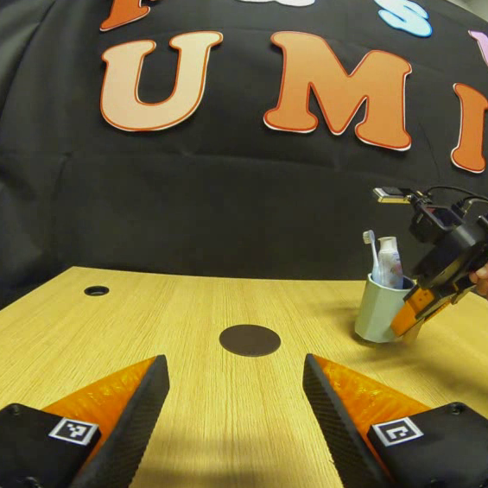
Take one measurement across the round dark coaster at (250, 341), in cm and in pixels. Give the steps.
Actual size: about 9.9 cm
Edges: (219, 340), (280, 340)
Apparent size = 280 - 219 = 61 px
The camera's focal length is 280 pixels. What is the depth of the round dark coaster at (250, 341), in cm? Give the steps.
Distance from the camera = focal length * actual size / apparent size = 280 * 9.9 / 61 = 45.4 cm
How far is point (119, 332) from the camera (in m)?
0.411
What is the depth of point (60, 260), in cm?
65.4
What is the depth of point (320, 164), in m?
0.611
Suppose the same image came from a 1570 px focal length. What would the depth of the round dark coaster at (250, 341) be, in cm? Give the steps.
Distance from the camera = focal length * actual size / apparent size = 1570 * 9.9 / 61 = 254.8 cm
